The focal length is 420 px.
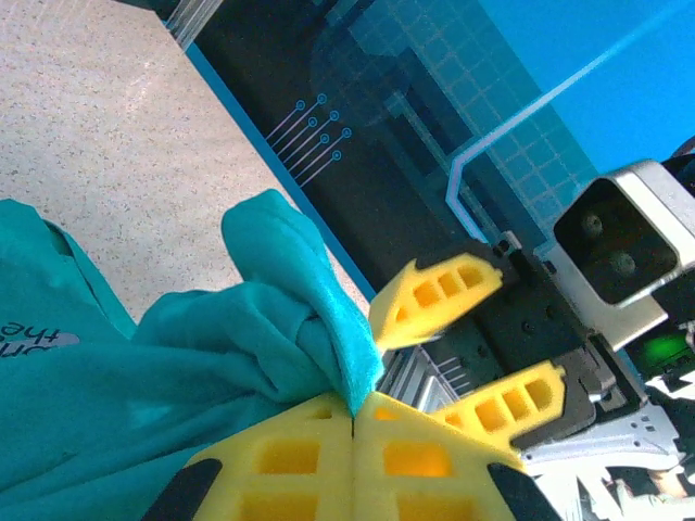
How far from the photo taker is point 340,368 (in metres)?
0.083

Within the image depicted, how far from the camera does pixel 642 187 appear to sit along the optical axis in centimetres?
14.5

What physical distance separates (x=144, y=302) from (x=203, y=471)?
1.298 ft

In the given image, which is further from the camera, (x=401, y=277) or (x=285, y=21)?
(x=285, y=21)

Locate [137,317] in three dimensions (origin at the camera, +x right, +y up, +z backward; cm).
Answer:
(-19.9, -5.5, -39.9)

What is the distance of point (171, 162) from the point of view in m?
0.550

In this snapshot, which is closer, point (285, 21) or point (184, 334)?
point (184, 334)

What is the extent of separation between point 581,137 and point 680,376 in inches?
17.75

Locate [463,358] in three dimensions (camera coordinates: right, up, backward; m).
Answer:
(0.062, -0.053, -0.224)

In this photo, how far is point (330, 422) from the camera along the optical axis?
75 mm

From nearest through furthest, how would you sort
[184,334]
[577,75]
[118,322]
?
1. [184,334]
2. [118,322]
3. [577,75]

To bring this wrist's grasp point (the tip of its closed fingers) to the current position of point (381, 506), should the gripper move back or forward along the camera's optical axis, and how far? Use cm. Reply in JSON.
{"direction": "back", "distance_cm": 3.9}

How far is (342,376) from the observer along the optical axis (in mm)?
82

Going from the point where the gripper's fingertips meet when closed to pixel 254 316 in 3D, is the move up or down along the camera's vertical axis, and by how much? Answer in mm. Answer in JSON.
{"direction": "up", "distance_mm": 22}

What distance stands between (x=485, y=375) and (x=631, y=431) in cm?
30.7

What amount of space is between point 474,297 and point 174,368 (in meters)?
0.124

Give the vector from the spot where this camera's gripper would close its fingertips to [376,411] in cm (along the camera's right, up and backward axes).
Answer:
(0.4, 0.5, 1.3)

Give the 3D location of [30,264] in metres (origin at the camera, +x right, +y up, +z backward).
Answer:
(-0.237, -0.003, -0.313)

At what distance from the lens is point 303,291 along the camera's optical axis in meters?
0.096

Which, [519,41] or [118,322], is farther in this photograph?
[519,41]

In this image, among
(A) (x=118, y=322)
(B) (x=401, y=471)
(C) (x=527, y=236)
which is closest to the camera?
(B) (x=401, y=471)

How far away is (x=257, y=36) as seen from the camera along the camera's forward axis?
29.19 inches

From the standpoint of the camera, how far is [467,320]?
220 mm

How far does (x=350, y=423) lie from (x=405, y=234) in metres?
0.684

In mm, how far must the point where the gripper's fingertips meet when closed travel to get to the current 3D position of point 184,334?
51

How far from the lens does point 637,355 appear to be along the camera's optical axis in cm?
26.2

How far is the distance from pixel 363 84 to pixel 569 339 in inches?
24.29
